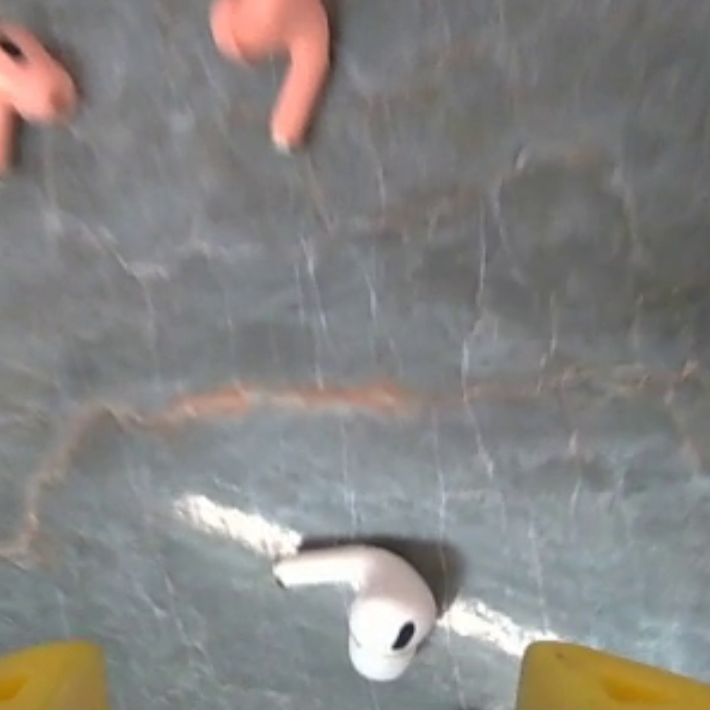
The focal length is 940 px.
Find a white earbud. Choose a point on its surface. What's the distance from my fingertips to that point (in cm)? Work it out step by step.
Where the fingertips would meet: pixel (312, 683), depth ≈ 9.3 cm
White earbud: pixel (390, 615), depth ≈ 16.4 cm
Forward = object depth - fingertip depth = 16.4 - 9.3 = 7.1 cm
Right of the fingertips ≈ 1.4 cm
Down from the fingertips ≈ 1.5 cm
Distance = √(forward² + right² + down²) = √(7.1² + 1.4² + 1.5²) = 7.4 cm
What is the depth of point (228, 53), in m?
0.181
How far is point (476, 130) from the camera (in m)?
0.161
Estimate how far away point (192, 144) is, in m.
0.187
